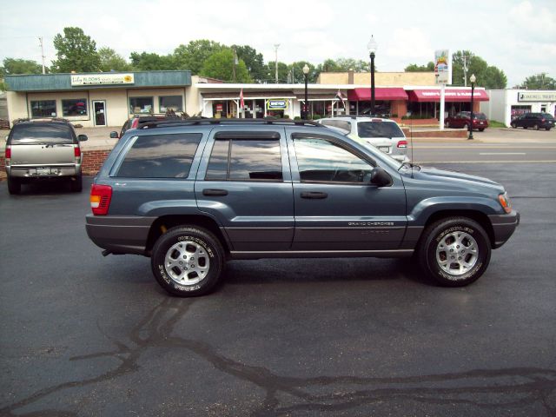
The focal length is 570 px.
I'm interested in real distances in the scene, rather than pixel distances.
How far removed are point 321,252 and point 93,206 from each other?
8.12ft

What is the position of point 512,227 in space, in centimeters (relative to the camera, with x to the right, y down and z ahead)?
(256, 20, 621)

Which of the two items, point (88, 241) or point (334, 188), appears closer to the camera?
point (334, 188)

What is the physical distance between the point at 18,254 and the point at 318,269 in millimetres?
4279

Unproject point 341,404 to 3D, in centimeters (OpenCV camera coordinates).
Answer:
(42, 129, 373)

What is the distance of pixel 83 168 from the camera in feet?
57.9

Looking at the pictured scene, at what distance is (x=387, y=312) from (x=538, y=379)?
165 cm

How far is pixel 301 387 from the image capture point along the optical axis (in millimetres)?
3955

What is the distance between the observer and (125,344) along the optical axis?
15.6 ft

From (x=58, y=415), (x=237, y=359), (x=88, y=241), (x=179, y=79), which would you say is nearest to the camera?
(x=58, y=415)

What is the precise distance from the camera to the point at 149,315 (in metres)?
5.47

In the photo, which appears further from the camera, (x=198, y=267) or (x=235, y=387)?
(x=198, y=267)

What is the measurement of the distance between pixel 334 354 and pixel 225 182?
2.28 m

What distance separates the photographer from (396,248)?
612 centimetres

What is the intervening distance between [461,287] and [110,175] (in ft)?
13.0

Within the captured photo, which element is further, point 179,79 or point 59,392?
point 179,79

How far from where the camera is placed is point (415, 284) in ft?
20.8

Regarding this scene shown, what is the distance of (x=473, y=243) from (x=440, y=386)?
254 centimetres

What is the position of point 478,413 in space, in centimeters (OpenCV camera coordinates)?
(126, 130, 359)

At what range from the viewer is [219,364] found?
4363 mm

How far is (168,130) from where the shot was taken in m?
6.18

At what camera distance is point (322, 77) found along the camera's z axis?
6309cm

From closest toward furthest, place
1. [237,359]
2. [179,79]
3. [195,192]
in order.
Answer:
[237,359]
[195,192]
[179,79]
